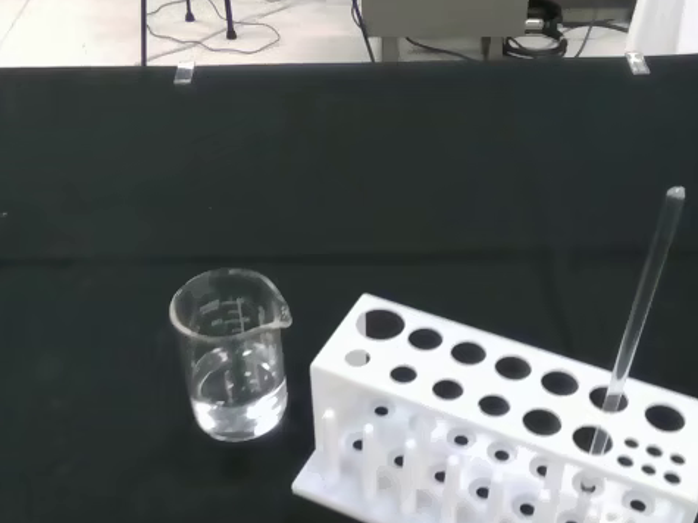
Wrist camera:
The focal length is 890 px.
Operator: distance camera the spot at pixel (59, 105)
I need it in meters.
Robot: 0.954 meters
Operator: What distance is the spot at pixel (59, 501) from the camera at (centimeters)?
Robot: 57.1 centimeters
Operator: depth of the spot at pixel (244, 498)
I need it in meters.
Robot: 0.568 meters
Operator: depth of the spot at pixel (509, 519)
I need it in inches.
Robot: 21.3 inches
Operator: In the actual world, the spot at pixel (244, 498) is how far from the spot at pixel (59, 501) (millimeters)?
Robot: 116 millimeters
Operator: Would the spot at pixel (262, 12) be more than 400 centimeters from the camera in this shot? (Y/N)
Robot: N
